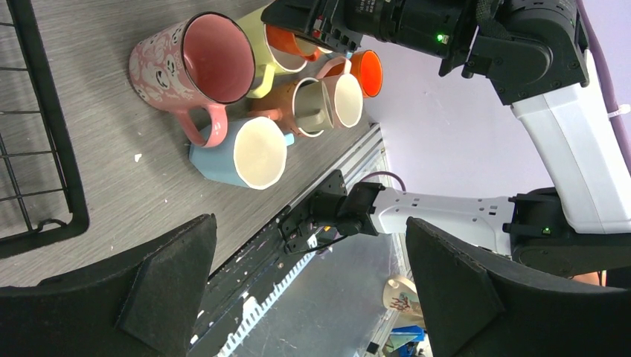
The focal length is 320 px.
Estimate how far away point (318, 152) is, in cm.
63.5
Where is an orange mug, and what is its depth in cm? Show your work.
Location: (283, 40)
Edges: (266, 34), (319, 54)
Apparent size = √((319 - 266)² + (54 - 34)²) = 57 px
Real size ≈ 7.1 cm
Depth = focal length × real size / apparent size = 320 × 7.1 / 57 = 39.9 cm
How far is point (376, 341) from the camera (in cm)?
88.3
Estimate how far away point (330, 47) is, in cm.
33.7
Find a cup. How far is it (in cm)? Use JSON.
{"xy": [277, 63], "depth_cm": 37.9}
